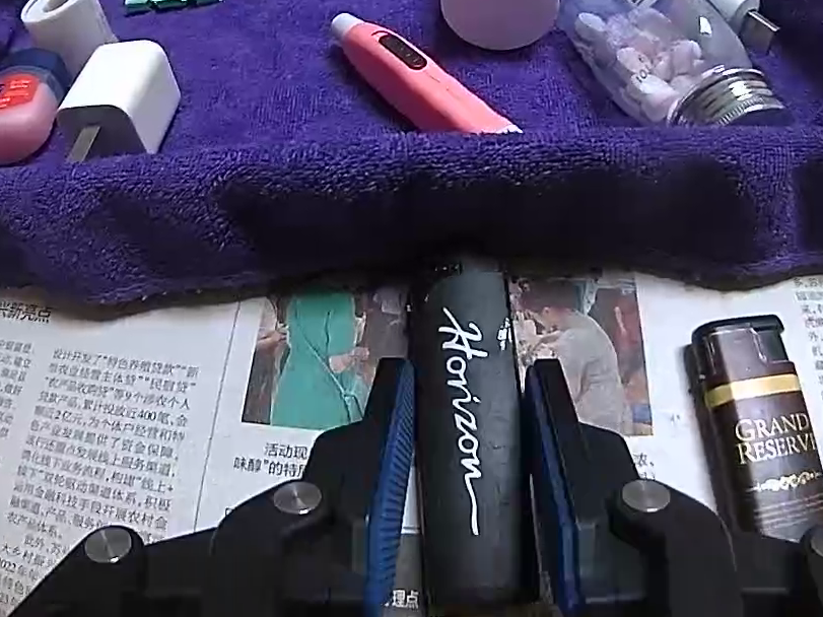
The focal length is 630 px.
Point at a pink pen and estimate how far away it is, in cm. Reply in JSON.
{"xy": [395, 67], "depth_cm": 16.3}
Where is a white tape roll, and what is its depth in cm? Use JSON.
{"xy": [62, 17], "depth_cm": 16.8}
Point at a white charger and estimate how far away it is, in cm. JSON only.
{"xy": [119, 105], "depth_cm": 14.3}
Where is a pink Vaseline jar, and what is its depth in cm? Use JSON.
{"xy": [11, 123], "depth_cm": 15.5}
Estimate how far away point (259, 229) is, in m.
0.125
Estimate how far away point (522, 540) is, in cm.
10.3
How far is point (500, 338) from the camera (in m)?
0.124
